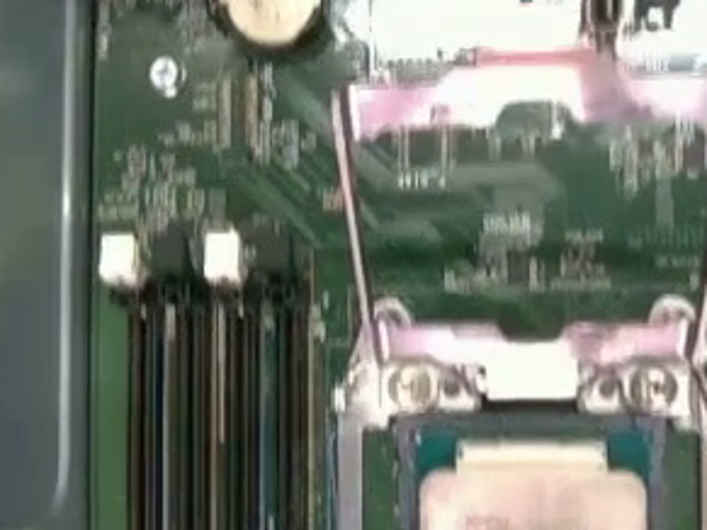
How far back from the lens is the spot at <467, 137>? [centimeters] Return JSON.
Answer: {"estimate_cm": 19.0}
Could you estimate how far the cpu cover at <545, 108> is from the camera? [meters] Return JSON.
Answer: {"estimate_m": 0.189}
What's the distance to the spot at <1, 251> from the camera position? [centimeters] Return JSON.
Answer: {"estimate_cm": 17.5}
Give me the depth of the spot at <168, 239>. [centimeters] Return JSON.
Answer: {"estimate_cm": 18.4}
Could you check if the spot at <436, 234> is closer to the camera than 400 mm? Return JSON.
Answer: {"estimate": true}
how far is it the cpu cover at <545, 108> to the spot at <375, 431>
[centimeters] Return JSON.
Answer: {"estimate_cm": 7.2}
